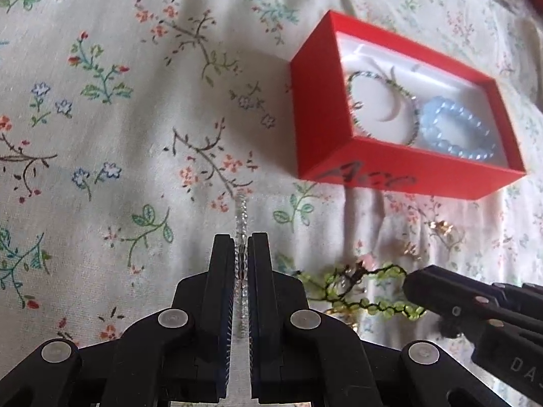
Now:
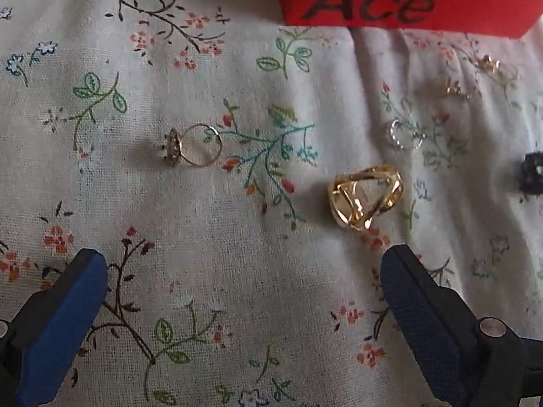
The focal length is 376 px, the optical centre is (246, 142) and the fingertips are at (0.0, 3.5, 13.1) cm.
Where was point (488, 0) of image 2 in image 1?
[458, 181]
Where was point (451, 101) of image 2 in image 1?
[406, 259]
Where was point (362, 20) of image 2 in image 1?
[357, 183]
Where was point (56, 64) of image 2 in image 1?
[118, 188]
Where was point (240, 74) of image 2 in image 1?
[259, 222]
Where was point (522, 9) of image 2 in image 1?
[484, 185]
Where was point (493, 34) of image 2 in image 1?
[455, 197]
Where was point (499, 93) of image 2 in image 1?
[444, 253]
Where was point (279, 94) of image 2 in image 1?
[285, 244]
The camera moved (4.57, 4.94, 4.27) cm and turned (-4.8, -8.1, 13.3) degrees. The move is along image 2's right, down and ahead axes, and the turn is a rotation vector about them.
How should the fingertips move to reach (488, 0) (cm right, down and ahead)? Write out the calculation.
Same point in image 1: (458, 181)
Lens distortion: too large to triangulate
Depth by eye ≈ 16.6 cm
Right of the camera ≈ 13.5 cm
Down from the camera ≈ -7.9 cm
From the fingertips = (right, down, depth) − fingertips = (13.5, -7.9, 16.6) − (0.0, 3.5, 13.1) = (13.5, -11.4, 3.5) cm
If I closed now, would that point be between the fingertips? no
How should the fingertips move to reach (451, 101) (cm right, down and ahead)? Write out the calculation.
Same point in image 1: (406, 259)
Lens distortion: too large to triangulate
Depth by eye ≈ 16.7 cm
Right of the camera ≈ 10.3 cm
Down from the camera ≈ -2.1 cm
From the fingertips = (right, down, depth) − fingertips = (10.3, -2.1, 16.7) − (0.0, 3.5, 13.1) = (10.3, -5.6, 3.6) cm
If I closed now, would that point be between the fingertips? no
